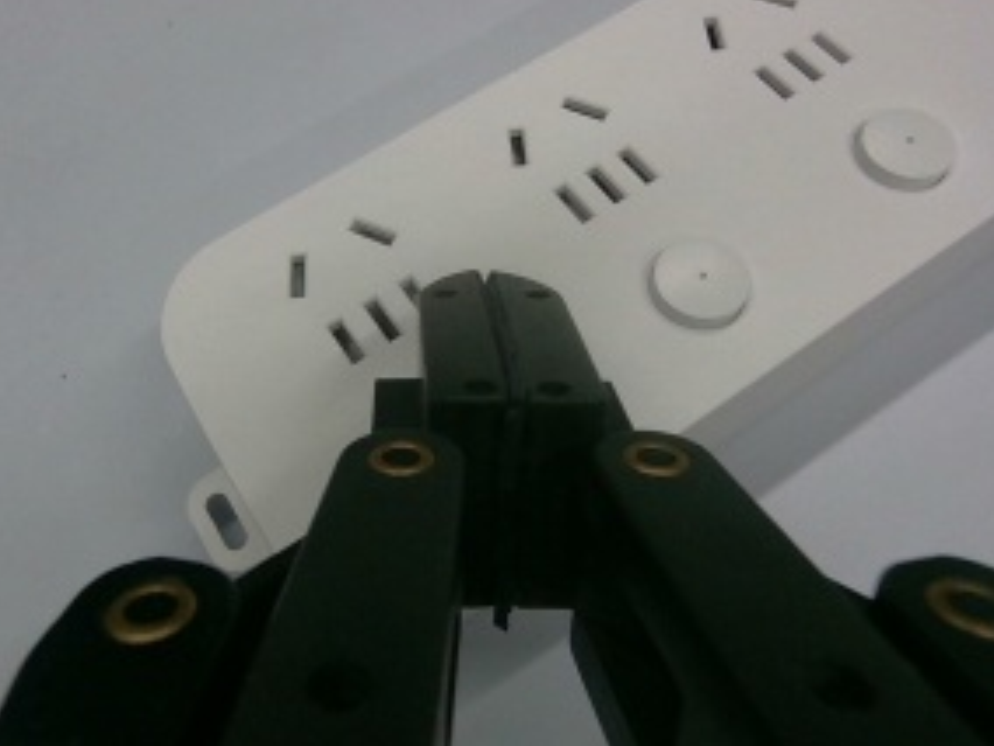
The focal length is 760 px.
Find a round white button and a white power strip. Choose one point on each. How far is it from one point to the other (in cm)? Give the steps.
Round white button: at (904, 141), depth ≈ 11.9 cm
White power strip: at (785, 145), depth ≈ 12.2 cm
Offset in the image plane ≈ 1.7 cm
Depth offset = 12.2 − 11.9 = 0.3 cm
Total distance = √(offset in the image plane² + depth offset²) = √(1.7² + 0.3²) = 1.7 cm
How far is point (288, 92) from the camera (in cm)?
17.6
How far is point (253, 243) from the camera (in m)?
0.12
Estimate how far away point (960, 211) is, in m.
0.12
